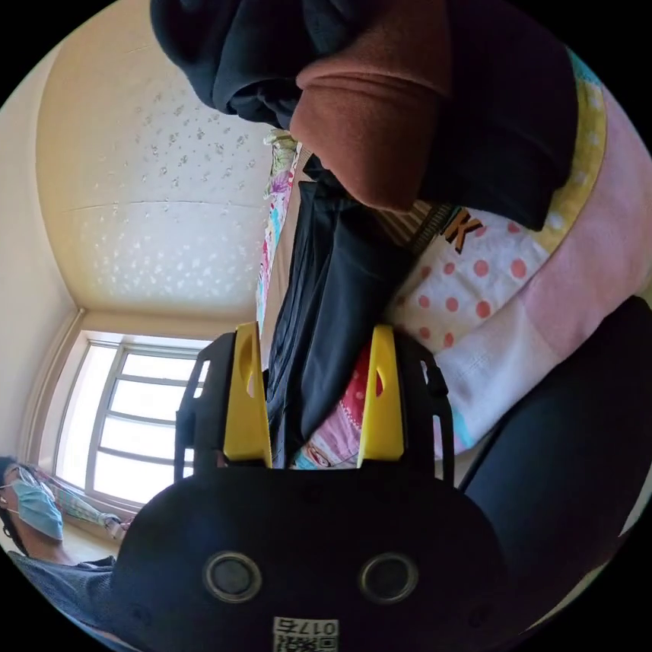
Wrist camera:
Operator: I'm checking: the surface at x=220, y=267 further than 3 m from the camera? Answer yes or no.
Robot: no
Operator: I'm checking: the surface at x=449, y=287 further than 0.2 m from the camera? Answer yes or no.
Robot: no
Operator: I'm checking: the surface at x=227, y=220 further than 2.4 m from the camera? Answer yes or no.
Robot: no
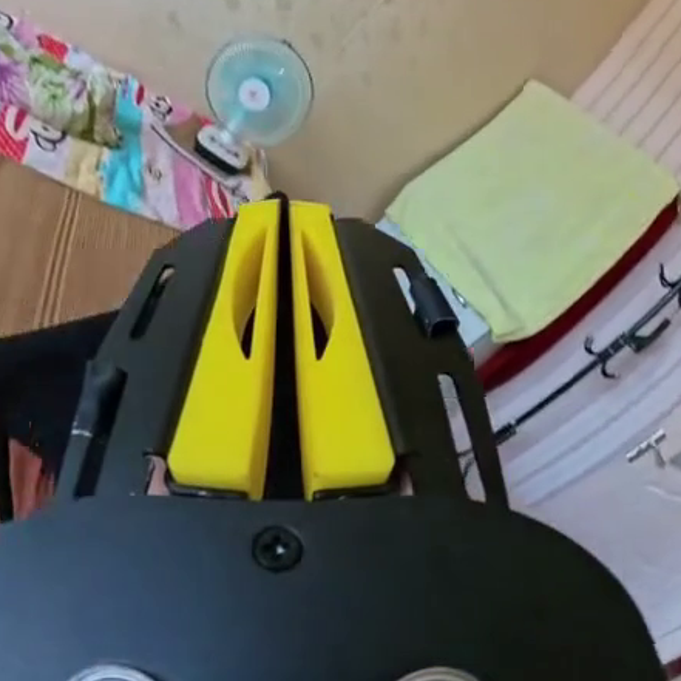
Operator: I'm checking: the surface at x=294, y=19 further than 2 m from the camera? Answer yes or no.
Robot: no
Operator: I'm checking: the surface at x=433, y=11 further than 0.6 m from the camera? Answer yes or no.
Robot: yes
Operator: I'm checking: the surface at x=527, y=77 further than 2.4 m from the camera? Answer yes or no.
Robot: no
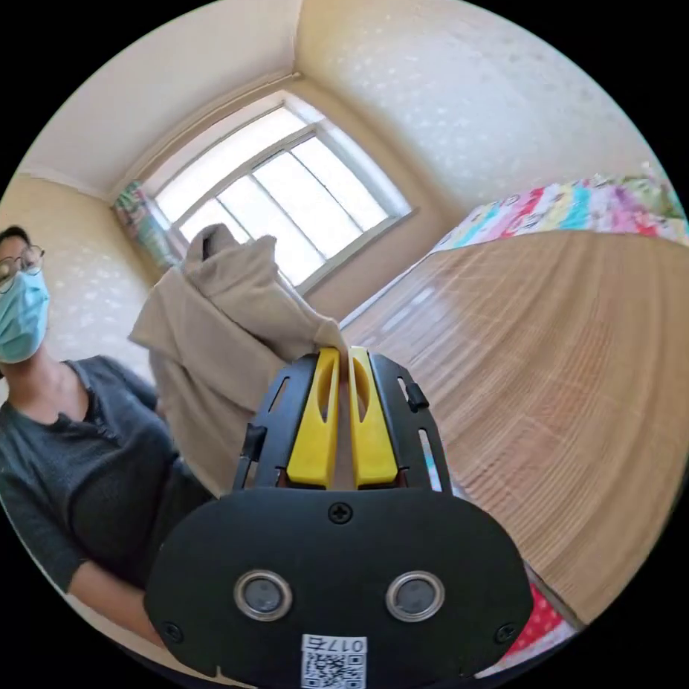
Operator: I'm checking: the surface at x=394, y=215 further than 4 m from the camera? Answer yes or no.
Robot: no
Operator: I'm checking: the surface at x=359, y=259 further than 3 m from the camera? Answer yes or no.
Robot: no
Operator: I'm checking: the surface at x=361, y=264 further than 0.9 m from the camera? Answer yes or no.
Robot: yes
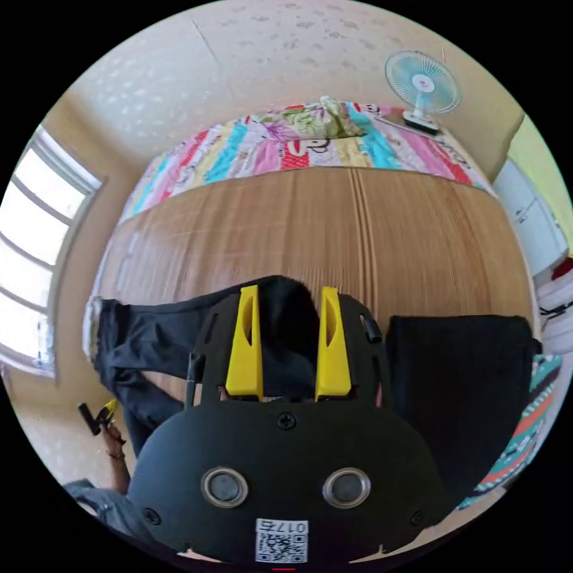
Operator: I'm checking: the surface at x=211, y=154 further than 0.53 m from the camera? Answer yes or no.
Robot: yes
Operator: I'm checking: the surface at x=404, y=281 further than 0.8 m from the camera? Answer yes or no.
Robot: no
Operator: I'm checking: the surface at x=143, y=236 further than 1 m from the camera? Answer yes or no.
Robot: no
